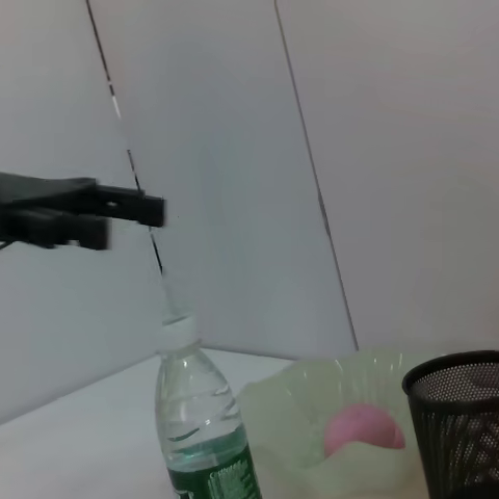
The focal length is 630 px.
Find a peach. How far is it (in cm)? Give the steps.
Pixel: (364, 430)
Opposite edges: (324, 432), (397, 424)
Apparent size = √((397 − 324)² + (432 − 424)²) = 73 px
True size ≈ 5.9 cm
Depth = focal length × true size / apparent size = 630 × 5.9 / 73 = 50.9 cm
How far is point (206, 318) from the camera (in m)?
0.986
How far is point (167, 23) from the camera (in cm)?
84.6
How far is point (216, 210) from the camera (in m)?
0.880
